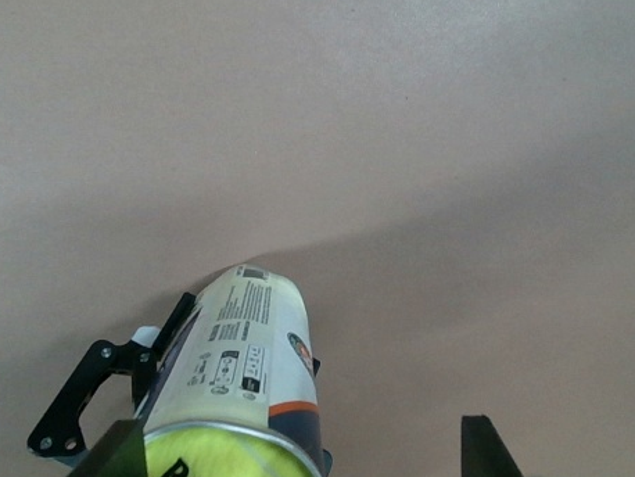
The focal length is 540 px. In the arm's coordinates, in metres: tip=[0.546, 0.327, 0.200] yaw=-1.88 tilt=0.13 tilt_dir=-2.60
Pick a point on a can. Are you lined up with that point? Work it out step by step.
Can: pixel (228, 412)
Spot straight below the gripper: (298, 354)
Offset right in the picture ≈ -0.024 m
Offset up in the picture ≈ 0.005 m, after correcting for the viewing angle (in raw pixels, the point is below the landing spot)
Picture right, in the arm's axes = (cos(yaw), sin(yaw)) = (cos(-1.88), sin(-1.88)) = (-0.304, -0.953)
Picture up, in the arm's axes = (-sin(yaw), cos(yaw)) = (0.953, -0.304)
Move = offset right * picture right + offset up * picture up = -0.024 * (-0.304, -0.953) + 0.005 * (0.953, -0.304) = (0.012, 0.021) m
New position = tip + move = (0.546, 0.327) + (0.012, 0.021) = (0.558, 0.348) m
Distance to move = sqrt(0.012^2 + 0.021^2) = 0.024 m
Lined up (within 0.02 m)? 0.024 >= 0.02, so no
